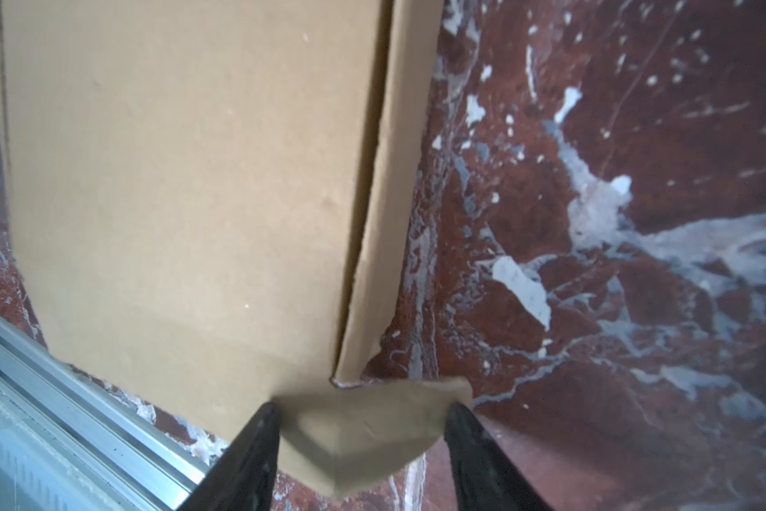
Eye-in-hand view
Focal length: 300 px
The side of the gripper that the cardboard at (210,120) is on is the left.
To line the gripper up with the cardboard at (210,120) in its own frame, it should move 43 mm left and 79 mm up.
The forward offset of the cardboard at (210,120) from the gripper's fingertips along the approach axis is 28 mm.
